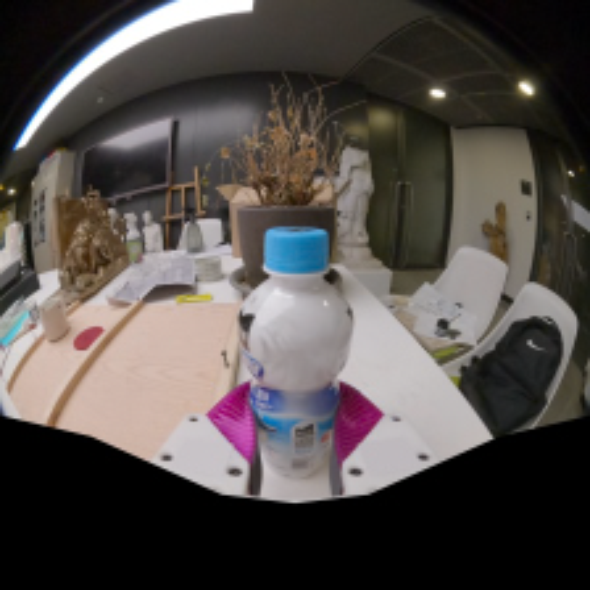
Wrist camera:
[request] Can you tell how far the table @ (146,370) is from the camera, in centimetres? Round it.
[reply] 27
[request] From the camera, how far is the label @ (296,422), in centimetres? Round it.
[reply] 10
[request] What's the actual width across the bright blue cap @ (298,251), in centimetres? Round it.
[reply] 2
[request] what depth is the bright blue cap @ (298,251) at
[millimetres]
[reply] 88
